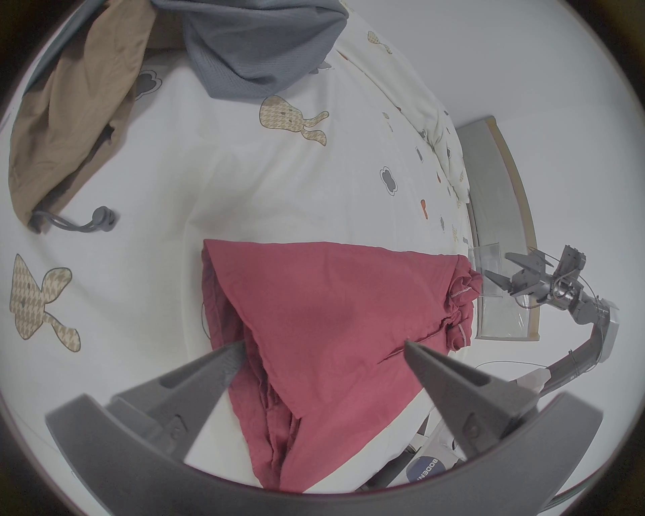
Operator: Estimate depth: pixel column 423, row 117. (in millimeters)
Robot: approx. 396 mm
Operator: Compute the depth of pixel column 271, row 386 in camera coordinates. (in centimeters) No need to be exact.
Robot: approx. 10 cm
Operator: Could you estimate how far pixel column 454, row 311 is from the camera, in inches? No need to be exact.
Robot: approx. 13 in
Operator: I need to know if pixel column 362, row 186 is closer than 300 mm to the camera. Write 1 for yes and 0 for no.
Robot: 1
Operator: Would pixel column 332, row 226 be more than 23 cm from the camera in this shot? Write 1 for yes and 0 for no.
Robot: 0
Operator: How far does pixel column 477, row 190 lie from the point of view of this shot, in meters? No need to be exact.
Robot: approx. 0.85 m
